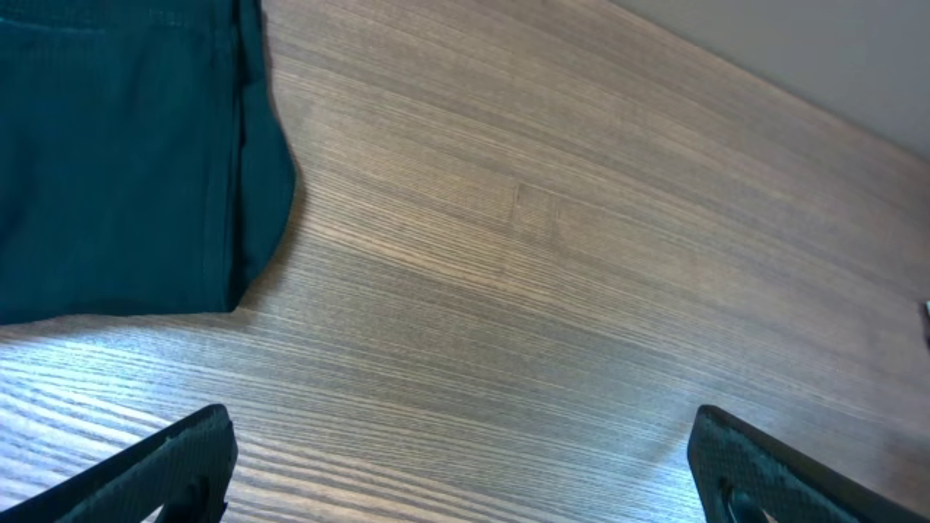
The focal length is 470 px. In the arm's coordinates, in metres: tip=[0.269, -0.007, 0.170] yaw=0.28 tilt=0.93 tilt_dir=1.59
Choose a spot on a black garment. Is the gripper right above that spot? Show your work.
Black garment: at (147, 167)
Spot straight below the gripper: (352, 458)
Offset right in the picture ≈ -0.122 m
Offset up in the picture ≈ 0.132 m
Picture right, in the arm's axes = (cos(yaw), sin(yaw)) = (cos(0.28), sin(0.28)) = (0.961, 0.276)
Picture up, in the arm's axes = (-sin(yaw), cos(yaw)) = (-0.276, 0.961)
Move = offset right × picture right + offset up × picture up = -0.122 × (0.961, 0.276) + 0.132 × (-0.276, 0.961) = (-0.154, 0.093) m
Target = tip + move = (0.269, -0.007) + (-0.154, 0.093) = (0.115, 0.086) m
Length of the move = √((-0.154)² + 0.093²) = 0.180 m
Lined up (within 0.02 m)? 0.180 ≥ 0.02, so no
